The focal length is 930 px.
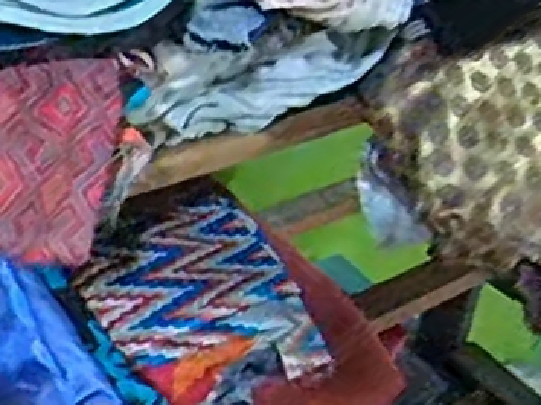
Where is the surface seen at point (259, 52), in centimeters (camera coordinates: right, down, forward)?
(-0.7, -9.9, 61.1)

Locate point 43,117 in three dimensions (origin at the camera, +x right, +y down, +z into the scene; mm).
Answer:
(-106, -40, 428)

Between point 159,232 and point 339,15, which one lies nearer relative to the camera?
point 339,15

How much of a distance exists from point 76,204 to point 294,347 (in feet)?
0.958

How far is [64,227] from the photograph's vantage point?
44.4cm

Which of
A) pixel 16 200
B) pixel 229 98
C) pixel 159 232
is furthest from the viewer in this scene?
pixel 159 232

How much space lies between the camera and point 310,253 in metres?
1.293

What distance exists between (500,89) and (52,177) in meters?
0.337

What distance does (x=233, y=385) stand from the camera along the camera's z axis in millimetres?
677

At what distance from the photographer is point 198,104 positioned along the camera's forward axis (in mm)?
590

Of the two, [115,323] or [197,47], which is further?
[115,323]

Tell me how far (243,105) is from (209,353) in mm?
170

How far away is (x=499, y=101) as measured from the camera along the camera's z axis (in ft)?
2.077

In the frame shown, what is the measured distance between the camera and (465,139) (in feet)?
2.054

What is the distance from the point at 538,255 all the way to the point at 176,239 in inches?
10.08

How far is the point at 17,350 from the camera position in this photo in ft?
1.661

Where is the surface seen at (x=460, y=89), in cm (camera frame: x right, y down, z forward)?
(12.8, -7.7, 62.9)

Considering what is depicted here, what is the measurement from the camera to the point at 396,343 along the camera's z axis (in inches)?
40.64

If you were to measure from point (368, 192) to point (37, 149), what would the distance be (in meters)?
0.402

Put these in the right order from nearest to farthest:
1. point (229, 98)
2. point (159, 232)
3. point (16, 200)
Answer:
1. point (16, 200)
2. point (229, 98)
3. point (159, 232)

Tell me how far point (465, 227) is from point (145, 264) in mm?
223

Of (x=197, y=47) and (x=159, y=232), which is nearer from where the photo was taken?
(x=197, y=47)

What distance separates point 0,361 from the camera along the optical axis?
50.0 cm
